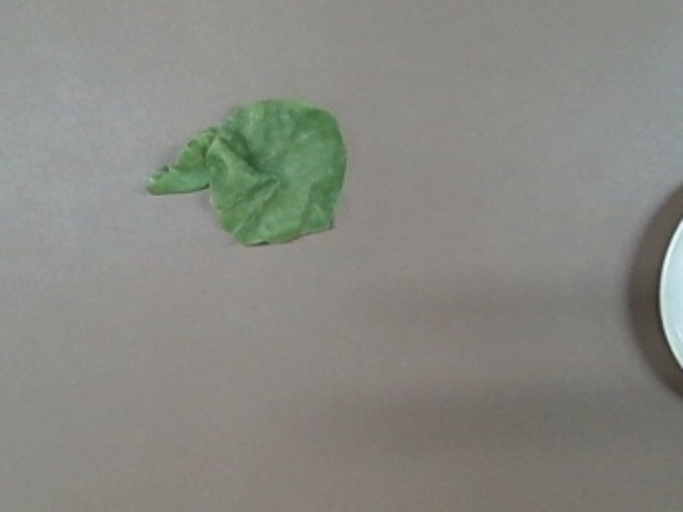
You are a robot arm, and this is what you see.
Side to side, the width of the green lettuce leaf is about 11.1 centimeters.
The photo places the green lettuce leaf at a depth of 56.7 centimeters.
